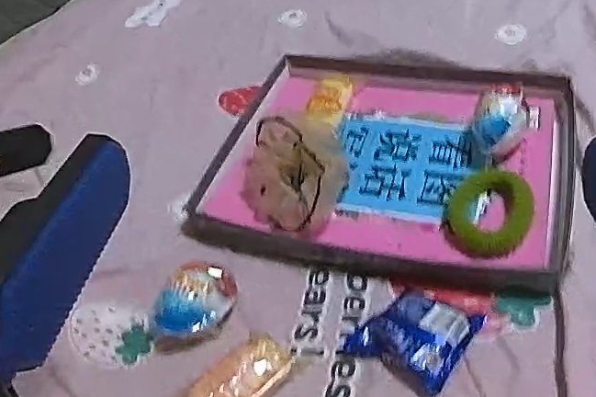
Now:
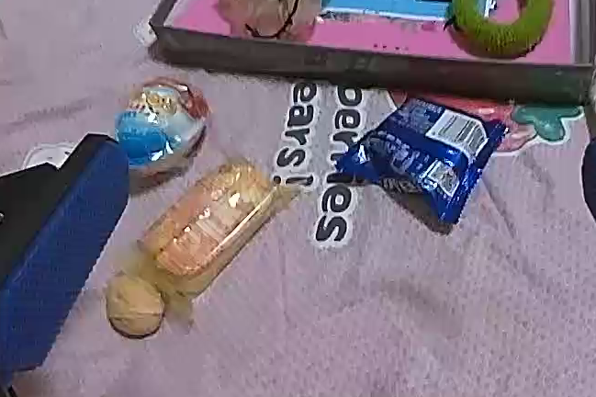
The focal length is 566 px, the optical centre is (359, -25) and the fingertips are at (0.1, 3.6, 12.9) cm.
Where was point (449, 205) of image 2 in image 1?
[434, 380]
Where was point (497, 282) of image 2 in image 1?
out of view
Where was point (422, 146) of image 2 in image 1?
[415, 332]
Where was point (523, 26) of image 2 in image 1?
[506, 232]
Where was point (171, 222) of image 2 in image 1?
[207, 382]
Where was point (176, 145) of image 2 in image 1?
[211, 319]
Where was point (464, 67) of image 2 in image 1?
[454, 268]
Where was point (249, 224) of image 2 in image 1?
[271, 386]
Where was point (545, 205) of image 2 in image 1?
[512, 381]
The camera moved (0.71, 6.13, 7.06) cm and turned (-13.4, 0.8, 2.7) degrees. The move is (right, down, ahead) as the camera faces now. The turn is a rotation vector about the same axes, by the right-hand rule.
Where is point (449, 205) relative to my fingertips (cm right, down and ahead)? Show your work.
Same point in image 1: (434, 380)
Lens distortion: too large to triangulate
Depth by eye: about 26.3 cm
Right of the camera: about 4.5 cm
Down from the camera: about 11.4 cm
Offset = (right, down, depth) - fingertips = (4.5, 11.4, 26.3) - (0.1, 3.6, 12.9) = (4.4, 7.8, 13.4) cm
Between the fingers? no
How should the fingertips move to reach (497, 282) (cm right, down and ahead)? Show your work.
Same point in image 1: out of view, so can't triangulate
Depth by eye: about 23.6 cm
Right of the camera: about 6.6 cm
Down from the camera: about 14.7 cm
Offset = (right, down, depth) - fingertips = (6.6, 14.7, 23.6) - (0.1, 3.6, 12.9) = (6.5, 11.1, 10.7) cm
Between the fingers? no
